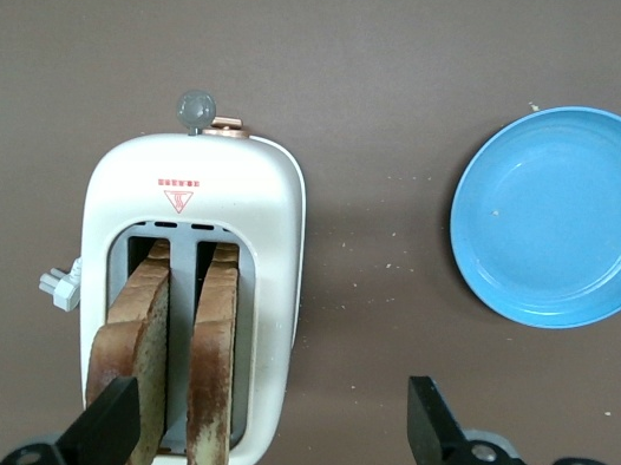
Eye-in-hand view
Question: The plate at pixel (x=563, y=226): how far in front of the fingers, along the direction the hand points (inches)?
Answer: 10.1

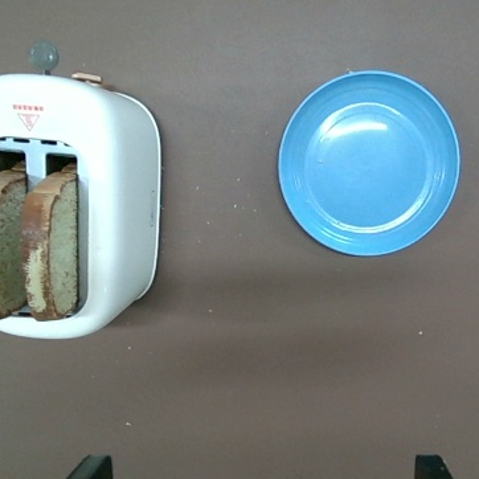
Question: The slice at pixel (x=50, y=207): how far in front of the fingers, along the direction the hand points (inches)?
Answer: 8.1

